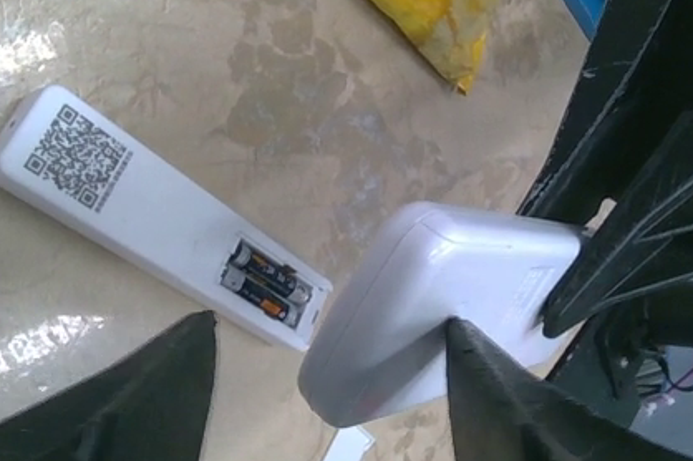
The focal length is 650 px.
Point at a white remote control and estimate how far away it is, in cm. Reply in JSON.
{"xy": [60, 158], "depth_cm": 20.7}
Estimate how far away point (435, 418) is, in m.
0.389
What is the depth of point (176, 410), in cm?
11.1
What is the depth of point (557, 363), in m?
0.510
